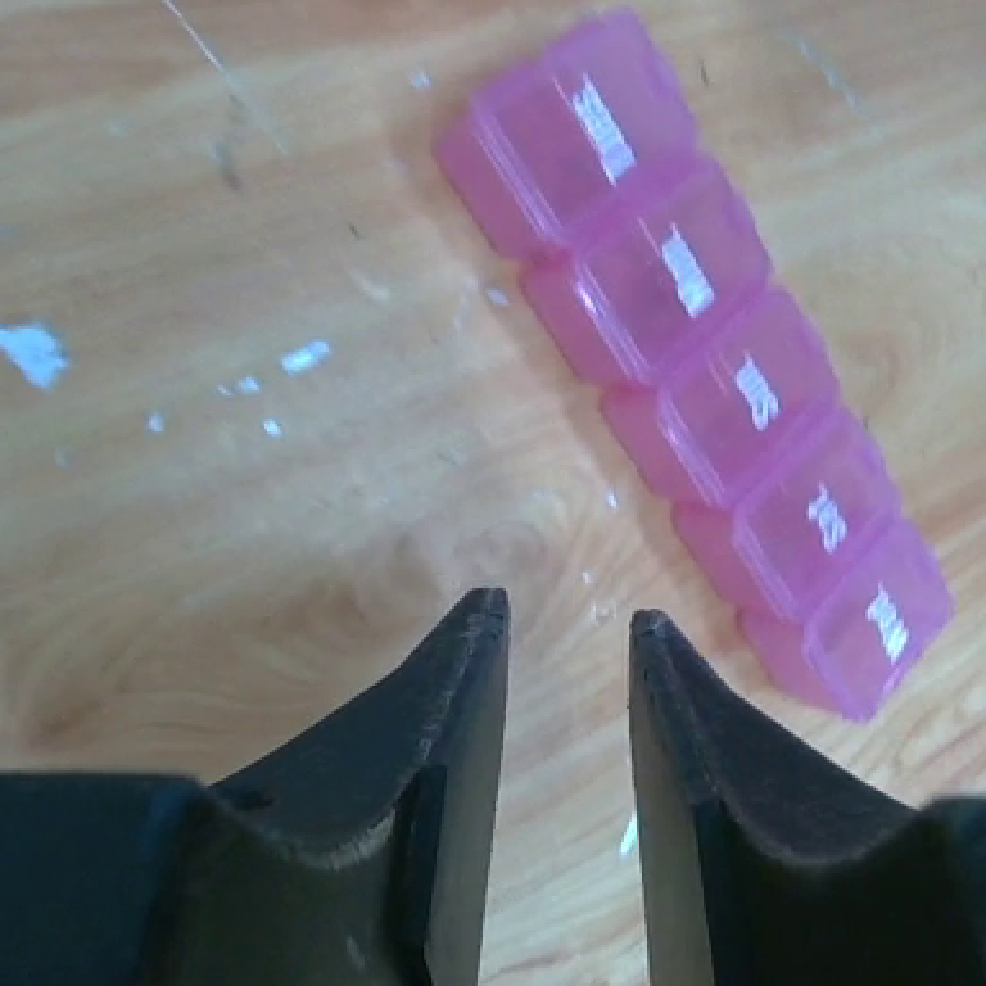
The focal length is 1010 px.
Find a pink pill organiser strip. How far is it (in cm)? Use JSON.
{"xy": [573, 160], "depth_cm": 17.0}
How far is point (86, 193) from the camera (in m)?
0.15
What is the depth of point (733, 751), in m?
0.09
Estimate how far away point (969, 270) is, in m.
0.25
